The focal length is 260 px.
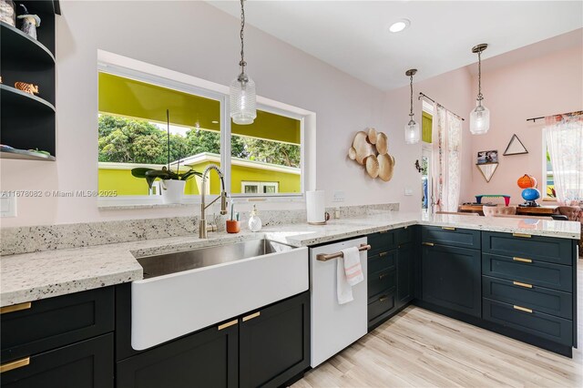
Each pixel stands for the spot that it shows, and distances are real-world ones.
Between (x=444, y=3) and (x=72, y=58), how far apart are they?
233cm

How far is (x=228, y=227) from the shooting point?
174 centimetres

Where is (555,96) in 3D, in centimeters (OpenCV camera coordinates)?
(490, -182, 477)

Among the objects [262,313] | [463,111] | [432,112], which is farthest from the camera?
[463,111]

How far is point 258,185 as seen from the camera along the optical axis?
90.7 inches

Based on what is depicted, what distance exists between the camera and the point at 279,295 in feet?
4.55

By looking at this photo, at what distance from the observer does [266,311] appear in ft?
4.38

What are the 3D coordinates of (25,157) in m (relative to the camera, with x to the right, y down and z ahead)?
(-1.22, -0.17, 1.18)

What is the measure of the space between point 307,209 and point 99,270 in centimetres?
159

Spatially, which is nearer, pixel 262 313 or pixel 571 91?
pixel 262 313

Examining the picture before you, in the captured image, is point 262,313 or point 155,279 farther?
point 262,313

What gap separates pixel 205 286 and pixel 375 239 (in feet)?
4.61

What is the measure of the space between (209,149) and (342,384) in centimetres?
180

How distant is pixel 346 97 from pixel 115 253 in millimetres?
2578

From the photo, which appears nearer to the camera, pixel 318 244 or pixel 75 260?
pixel 75 260

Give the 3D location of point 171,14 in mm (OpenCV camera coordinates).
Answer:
(-778, -1168, 1669)

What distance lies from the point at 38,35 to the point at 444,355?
3030 mm

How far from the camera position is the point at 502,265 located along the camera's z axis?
198 centimetres

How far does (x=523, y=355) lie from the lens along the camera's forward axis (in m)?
1.78

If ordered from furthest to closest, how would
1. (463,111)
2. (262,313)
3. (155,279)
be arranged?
(463,111) → (262,313) → (155,279)

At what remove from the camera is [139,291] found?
3.11 feet

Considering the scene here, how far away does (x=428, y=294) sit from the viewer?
94.7 inches

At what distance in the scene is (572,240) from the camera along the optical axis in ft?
5.68
